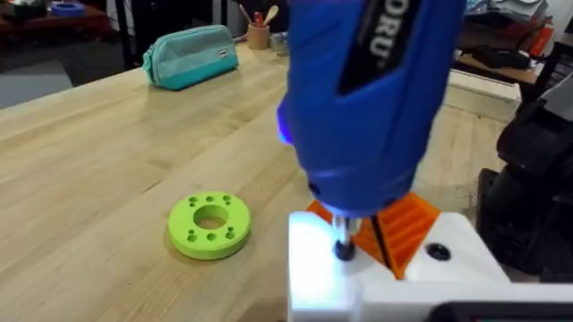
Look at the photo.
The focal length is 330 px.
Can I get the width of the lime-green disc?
I'd put it at 8.4 cm.
